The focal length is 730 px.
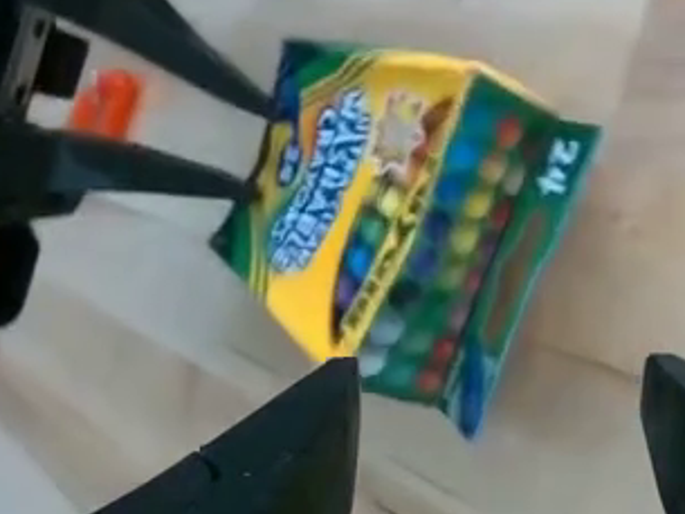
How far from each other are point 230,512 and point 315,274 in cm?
12.5

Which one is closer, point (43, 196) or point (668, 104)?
point (668, 104)

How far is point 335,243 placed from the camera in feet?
0.606

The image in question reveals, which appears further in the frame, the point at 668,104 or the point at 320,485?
the point at 668,104

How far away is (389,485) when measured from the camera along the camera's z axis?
192mm

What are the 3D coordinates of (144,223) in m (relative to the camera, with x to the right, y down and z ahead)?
(-0.083, -0.014, 0.329)

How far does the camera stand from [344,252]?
18.0cm

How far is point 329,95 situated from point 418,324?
0.077 m

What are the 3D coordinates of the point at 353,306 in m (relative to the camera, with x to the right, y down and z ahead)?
(0.003, 0.011, 0.168)

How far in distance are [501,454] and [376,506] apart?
4.4 cm

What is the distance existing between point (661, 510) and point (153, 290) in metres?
0.224

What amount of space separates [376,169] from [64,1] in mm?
102

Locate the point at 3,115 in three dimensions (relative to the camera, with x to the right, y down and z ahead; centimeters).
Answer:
(-10.0, -4.2, 23.5)

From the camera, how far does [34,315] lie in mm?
400

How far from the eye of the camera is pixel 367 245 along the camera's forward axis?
0.173 metres

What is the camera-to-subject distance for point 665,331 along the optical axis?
144 millimetres

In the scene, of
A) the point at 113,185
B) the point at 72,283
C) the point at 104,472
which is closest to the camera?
the point at 113,185

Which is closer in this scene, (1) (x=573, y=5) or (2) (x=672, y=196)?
(2) (x=672, y=196)

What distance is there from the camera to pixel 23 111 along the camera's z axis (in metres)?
0.245

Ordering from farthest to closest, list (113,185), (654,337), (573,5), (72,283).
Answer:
(72,283), (113,185), (573,5), (654,337)

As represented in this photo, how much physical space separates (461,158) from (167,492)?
0.355 ft

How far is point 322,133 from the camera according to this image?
20.7cm

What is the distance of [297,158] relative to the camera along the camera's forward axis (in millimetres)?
218
